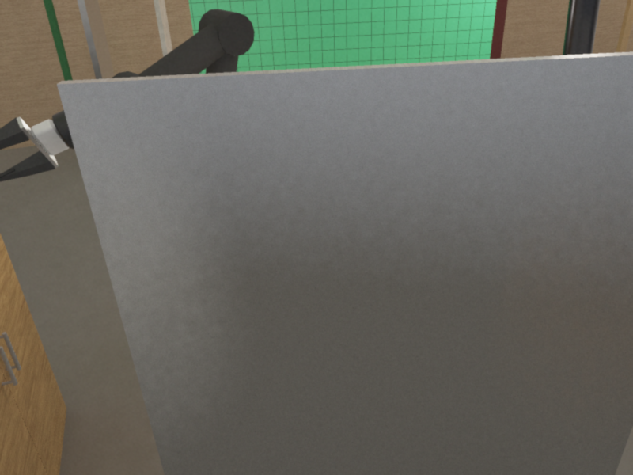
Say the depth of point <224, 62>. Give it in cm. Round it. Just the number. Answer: 106
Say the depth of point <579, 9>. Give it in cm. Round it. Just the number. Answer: 97
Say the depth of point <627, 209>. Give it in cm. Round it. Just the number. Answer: 99
